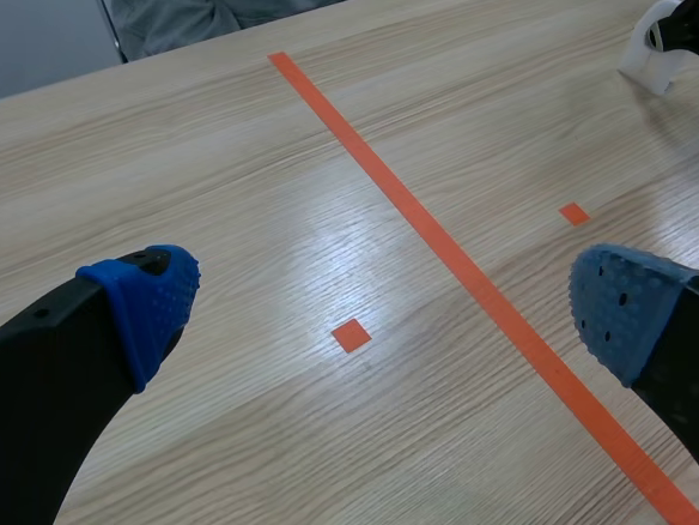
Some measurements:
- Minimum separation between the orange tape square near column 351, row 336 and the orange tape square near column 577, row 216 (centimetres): 20.0
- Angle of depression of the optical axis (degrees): 56
